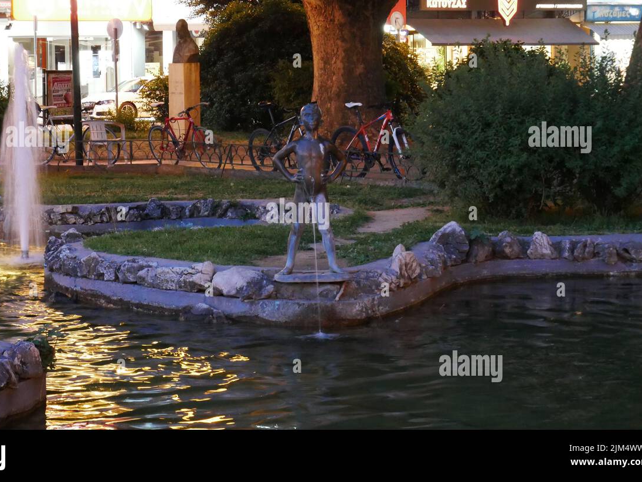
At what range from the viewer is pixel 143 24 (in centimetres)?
4433

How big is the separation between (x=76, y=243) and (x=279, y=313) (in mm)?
3151

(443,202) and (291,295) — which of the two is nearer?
(291,295)

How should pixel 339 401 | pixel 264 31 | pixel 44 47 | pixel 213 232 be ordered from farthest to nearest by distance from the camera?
pixel 44 47 > pixel 264 31 > pixel 213 232 > pixel 339 401

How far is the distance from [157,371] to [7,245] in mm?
6190

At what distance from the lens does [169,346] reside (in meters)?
7.80

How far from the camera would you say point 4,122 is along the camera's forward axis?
55.7 ft

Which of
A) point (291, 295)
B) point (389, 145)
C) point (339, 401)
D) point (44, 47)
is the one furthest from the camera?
point (44, 47)

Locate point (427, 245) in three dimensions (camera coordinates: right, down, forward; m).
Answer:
(1.07, 0.04, 10.10)

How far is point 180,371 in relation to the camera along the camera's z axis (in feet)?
23.4

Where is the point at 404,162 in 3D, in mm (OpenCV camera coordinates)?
(1303, -1221, 15737)

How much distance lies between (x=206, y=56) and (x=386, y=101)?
9143 millimetres

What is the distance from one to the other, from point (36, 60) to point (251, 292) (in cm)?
2684

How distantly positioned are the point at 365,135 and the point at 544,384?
34.3ft

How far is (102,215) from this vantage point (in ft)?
44.5

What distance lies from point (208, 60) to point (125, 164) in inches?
334

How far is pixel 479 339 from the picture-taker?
7.93 meters

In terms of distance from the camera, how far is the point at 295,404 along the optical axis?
6.38 meters

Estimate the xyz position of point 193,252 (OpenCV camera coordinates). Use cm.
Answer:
(-126, 11, 993)

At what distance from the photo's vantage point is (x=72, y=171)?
61.5 feet

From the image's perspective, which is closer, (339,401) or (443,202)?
(339,401)

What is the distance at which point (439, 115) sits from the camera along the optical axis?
40.2 ft

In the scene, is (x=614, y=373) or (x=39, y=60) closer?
(x=614, y=373)
